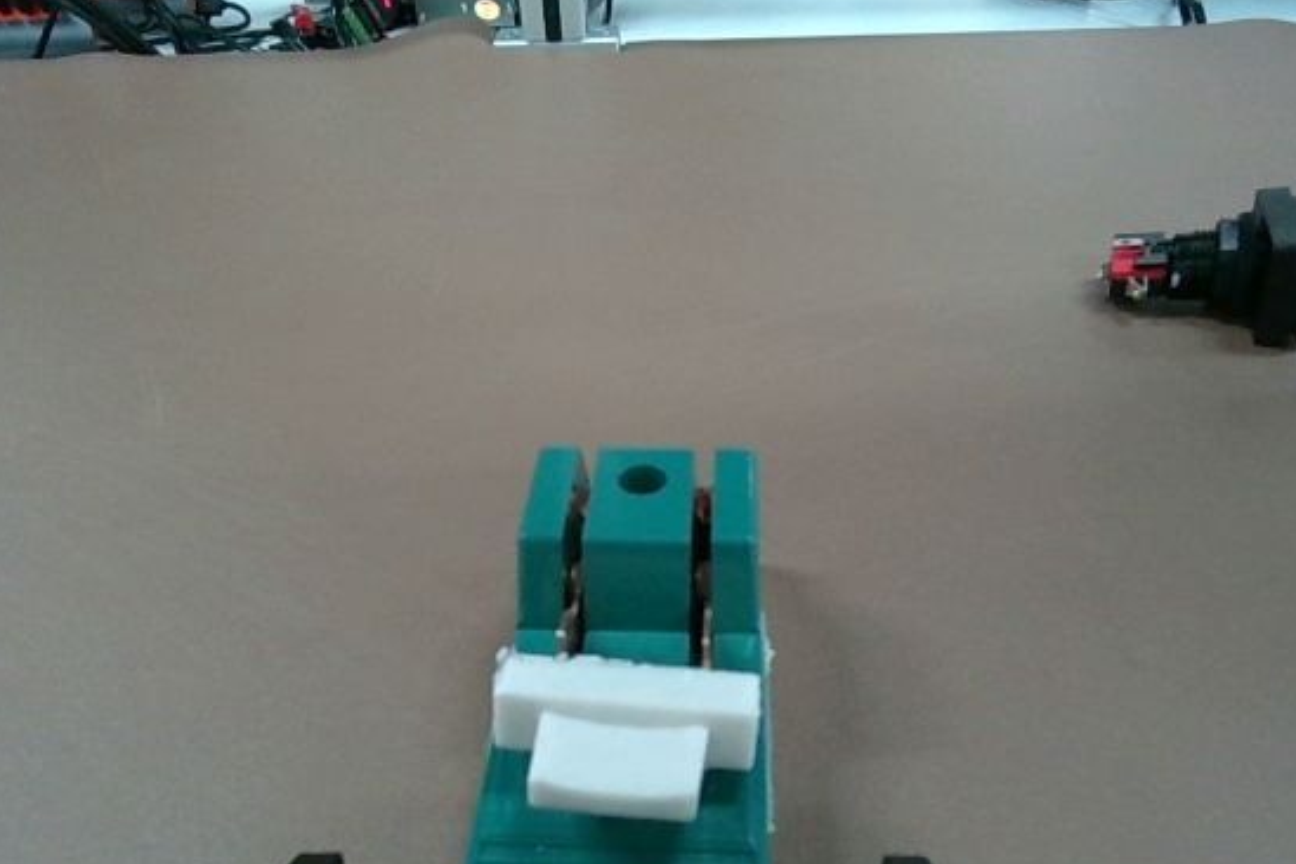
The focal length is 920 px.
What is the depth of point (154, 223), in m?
0.387
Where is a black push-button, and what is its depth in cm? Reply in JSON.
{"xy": [1235, 267], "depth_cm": 29.2}
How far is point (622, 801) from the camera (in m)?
0.119
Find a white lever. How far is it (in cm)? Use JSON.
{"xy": [617, 737], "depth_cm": 12.7}
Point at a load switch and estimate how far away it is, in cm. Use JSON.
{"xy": [619, 806], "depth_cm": 11.9}
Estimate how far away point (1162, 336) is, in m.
0.297
